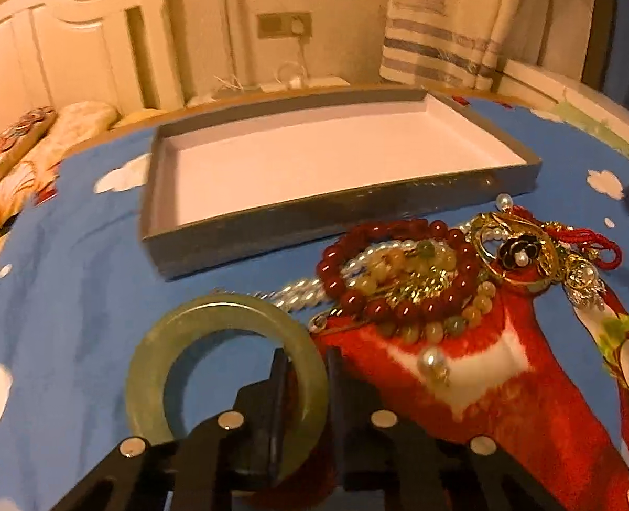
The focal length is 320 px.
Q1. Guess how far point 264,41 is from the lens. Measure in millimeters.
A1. 874 mm.

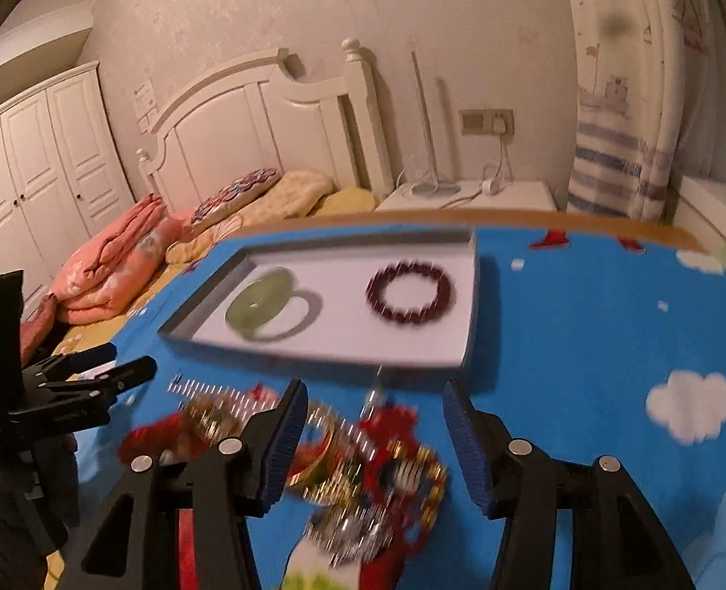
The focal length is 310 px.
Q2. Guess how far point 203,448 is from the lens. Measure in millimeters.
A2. 186 mm.

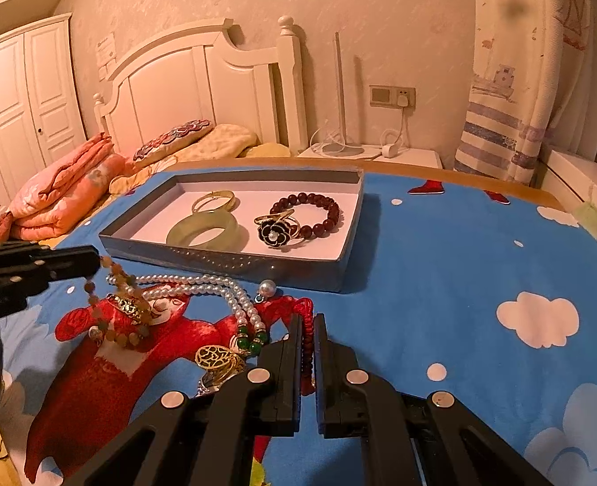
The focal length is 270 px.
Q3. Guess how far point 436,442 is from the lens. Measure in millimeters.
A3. 50 mm.

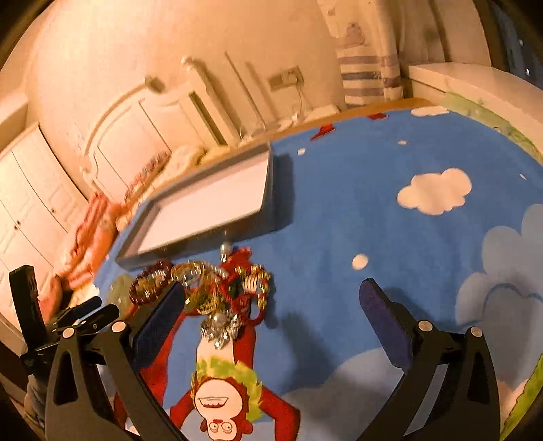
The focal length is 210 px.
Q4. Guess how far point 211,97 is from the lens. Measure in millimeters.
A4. 897 mm.

